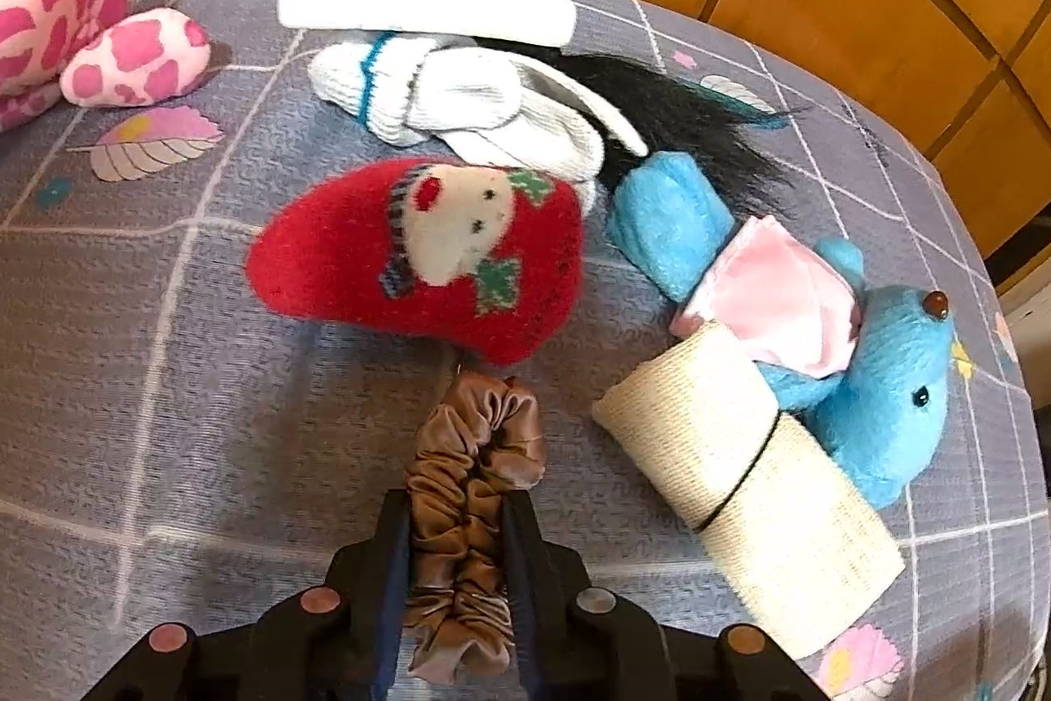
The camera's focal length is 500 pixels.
Is the gripper opening of 3 inches wide enough to fit around the red plush sock? Format: JSON Answer: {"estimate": true}
The brown satin scrunchie remains still. In the picture, must the red plush sock travel down or up to get to it? Format: JSON Answer: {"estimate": "down"}
